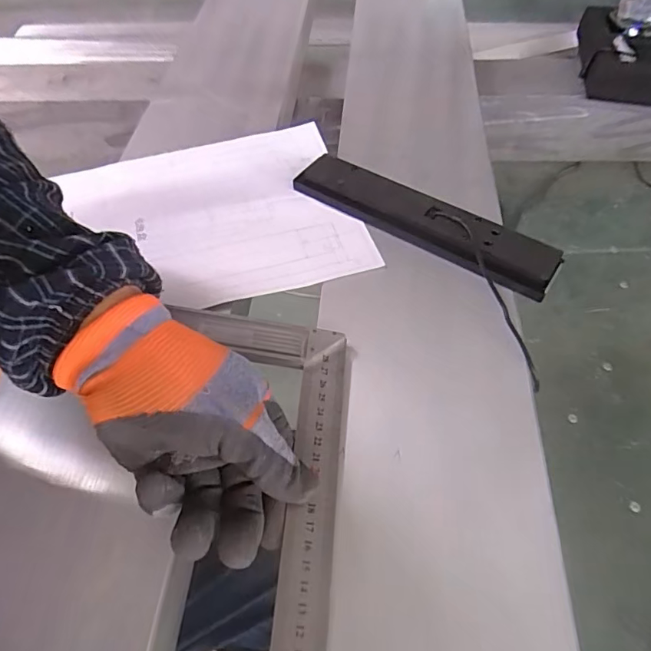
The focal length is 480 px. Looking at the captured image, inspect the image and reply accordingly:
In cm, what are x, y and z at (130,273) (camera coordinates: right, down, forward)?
(-10.2, -2.7, 25.1)

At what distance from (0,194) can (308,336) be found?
194 mm

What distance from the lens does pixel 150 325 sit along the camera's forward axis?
0.24 meters

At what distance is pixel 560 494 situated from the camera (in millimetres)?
844

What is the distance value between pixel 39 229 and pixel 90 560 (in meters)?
0.19

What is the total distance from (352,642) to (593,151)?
28.20 inches

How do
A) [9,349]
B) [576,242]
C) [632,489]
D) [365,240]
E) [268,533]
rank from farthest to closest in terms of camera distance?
[576,242]
[632,489]
[365,240]
[268,533]
[9,349]

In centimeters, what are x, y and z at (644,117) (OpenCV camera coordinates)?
(42.1, -27.5, 63.5)

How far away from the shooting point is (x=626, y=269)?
113.9 centimetres

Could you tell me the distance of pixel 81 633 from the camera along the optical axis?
0.26 meters

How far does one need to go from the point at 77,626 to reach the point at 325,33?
1950 millimetres

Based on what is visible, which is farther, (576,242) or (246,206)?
(576,242)

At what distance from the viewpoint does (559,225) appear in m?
1.20

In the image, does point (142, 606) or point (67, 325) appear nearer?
point (67, 325)

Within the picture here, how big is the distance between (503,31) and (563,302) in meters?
1.12

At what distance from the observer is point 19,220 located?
24.9cm

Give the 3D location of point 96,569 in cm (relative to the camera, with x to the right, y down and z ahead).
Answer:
(-13.3, 14.1, 27.8)

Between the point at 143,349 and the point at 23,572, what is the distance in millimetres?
158

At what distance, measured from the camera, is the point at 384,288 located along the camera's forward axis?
38.4 cm

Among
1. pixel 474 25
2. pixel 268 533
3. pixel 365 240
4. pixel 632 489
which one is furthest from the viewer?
pixel 474 25

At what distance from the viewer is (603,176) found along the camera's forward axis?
4.197 feet

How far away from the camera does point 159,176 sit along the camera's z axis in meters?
0.46

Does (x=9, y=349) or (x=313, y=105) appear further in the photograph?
(x=313, y=105)
